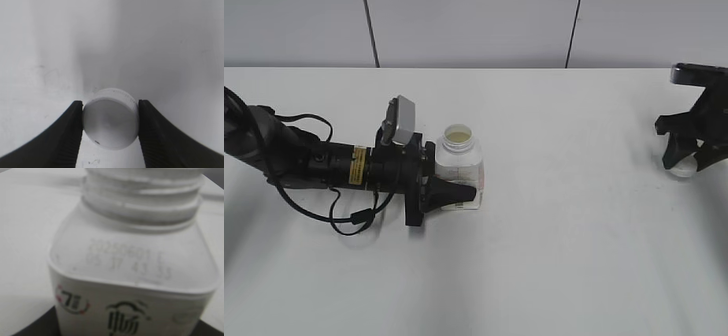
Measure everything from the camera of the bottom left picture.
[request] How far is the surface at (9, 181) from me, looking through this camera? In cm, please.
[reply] It's 38.9 centimetres away.
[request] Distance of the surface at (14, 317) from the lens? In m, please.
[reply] Looks like 0.119 metres.
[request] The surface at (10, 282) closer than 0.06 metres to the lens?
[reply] Nope
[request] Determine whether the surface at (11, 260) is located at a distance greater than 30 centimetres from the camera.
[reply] Nope
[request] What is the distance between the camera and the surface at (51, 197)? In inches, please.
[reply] That's 13.0 inches.
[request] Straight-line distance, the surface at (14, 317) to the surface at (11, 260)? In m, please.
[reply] I get 0.073 metres.
